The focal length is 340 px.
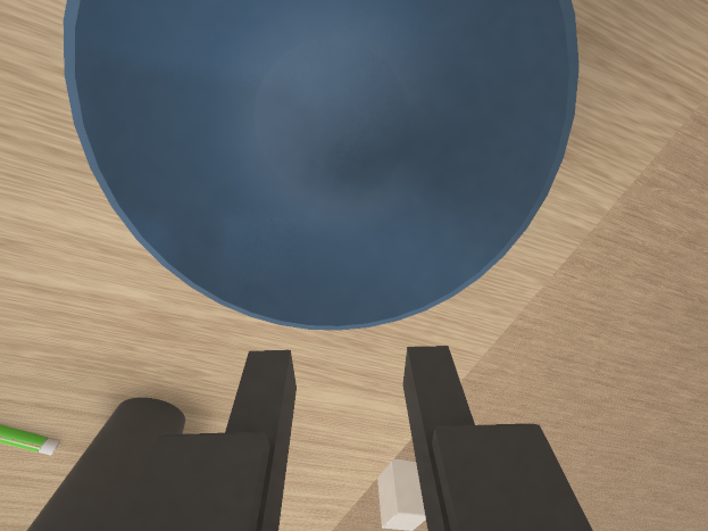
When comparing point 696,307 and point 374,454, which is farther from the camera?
point 696,307

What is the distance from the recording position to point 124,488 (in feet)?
0.74

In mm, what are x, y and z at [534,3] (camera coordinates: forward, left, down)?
(105, -55, -80)

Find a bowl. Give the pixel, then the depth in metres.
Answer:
(324, 139), 0.164 metres

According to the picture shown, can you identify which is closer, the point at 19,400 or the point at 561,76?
the point at 561,76

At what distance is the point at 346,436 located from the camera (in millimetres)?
326

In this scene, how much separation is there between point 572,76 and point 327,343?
0.20 m

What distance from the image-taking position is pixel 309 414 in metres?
0.30

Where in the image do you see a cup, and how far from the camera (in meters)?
[107, 473], 0.227 meters

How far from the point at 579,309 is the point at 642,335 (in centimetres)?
32.6

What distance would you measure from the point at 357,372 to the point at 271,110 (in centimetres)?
19.8

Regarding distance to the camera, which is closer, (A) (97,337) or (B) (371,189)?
(B) (371,189)

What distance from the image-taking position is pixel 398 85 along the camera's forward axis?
15.2 centimetres

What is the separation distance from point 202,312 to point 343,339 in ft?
0.32

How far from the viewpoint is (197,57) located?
0.436ft

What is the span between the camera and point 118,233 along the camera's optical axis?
7.61 inches

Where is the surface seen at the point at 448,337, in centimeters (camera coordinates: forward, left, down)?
(25.3, -6.9, 5.3)

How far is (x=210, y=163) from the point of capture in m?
0.16

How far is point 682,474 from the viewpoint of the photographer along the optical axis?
6.491 ft
